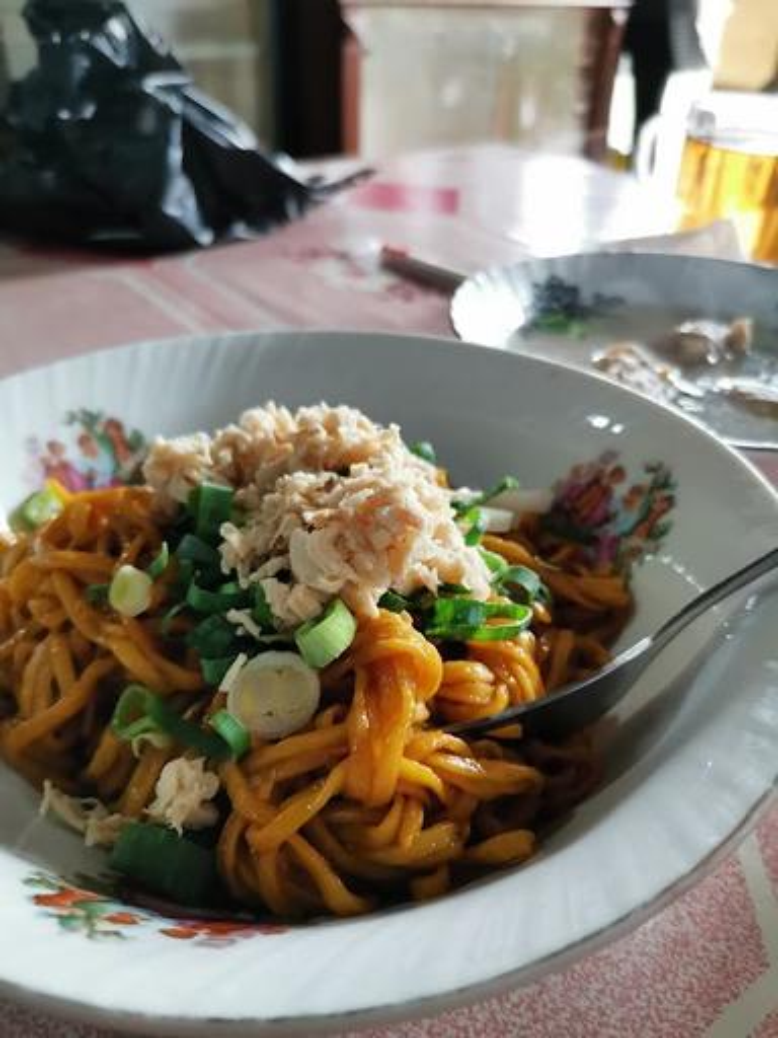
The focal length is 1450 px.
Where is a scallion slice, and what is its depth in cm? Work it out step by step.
Position in the image: (165, 862)
Opposite edges: (118, 840), (213, 886)
Size in pixels = √((213 − 118)² + (886 − 840)²) = 106 px
Actual size ≈ 2.3 cm
Distance = focal length × actual size ÷ size in pixels = 1450 × 2.3 ÷ 106 = 31.5 cm
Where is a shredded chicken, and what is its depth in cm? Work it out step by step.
Position in the image: (323, 509)
Opposite edges: (152, 449), (485, 570)
Size in pixels = √((485 − 152)² + (570 − 449)²) = 354 px
Actual size ≈ 8.4 cm
Distance = focal length × actual size ÷ size in pixels = 1450 × 8.4 ÷ 354 = 34.4 cm
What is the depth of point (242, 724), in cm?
32.8
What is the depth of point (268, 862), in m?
0.317
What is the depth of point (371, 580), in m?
0.327
